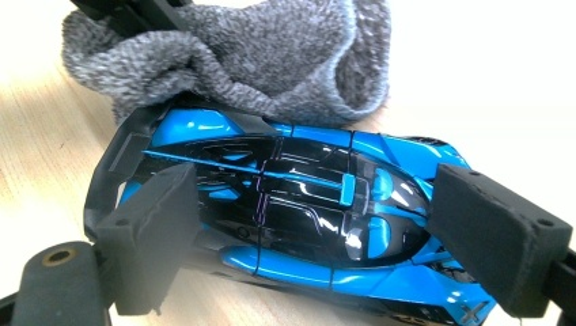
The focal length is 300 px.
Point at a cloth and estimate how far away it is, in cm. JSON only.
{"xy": [272, 61], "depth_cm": 12.2}
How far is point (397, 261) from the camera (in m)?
0.09
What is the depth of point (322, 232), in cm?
9.3
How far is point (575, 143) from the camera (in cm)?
14.0
